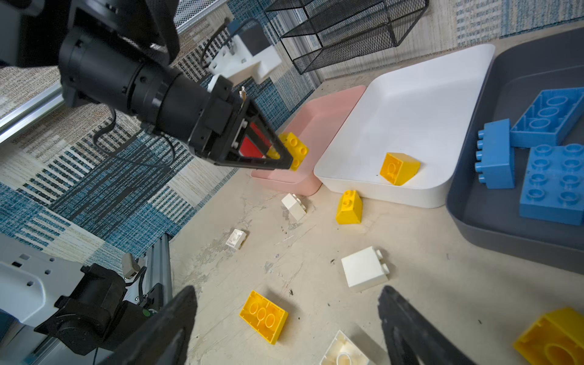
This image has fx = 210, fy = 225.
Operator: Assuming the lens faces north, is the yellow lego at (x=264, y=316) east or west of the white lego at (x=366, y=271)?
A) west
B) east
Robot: A) west
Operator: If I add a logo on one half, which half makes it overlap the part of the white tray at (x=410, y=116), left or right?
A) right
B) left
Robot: A) right
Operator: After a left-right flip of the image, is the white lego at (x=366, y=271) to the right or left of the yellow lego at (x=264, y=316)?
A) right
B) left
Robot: B) left
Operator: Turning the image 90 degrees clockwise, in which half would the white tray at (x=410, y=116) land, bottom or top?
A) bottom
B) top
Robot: A) bottom
